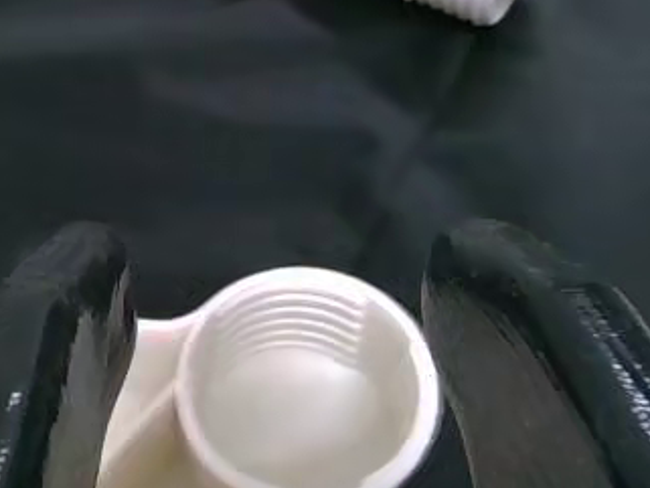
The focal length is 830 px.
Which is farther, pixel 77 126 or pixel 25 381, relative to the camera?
pixel 77 126

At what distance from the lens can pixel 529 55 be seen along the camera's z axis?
0.291 meters

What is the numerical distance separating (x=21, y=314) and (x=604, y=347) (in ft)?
0.164

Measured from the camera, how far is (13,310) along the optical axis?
7.4cm

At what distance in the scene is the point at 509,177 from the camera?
26.0 cm

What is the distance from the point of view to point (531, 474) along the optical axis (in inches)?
3.04

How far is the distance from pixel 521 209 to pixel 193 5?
129 mm

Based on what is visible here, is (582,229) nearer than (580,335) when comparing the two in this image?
No

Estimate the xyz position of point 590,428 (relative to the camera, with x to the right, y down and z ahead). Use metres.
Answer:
(0.020, 0.014, 0.069)

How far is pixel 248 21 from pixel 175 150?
6.2 centimetres

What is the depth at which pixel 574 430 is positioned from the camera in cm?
7.1

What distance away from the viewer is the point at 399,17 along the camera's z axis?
0.955ft

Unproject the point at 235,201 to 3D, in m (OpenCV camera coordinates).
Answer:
(-0.026, -0.012, 0.239)

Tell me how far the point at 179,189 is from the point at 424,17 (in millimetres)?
113

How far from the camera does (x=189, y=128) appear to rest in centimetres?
25.2

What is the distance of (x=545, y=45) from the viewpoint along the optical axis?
295mm

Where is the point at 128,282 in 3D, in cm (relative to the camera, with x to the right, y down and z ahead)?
(-2.3, 0.5, 9.6)

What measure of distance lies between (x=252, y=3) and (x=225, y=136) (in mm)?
62

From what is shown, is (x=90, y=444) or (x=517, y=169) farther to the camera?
(x=517, y=169)

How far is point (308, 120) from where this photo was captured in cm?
26.0

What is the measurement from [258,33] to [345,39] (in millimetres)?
30
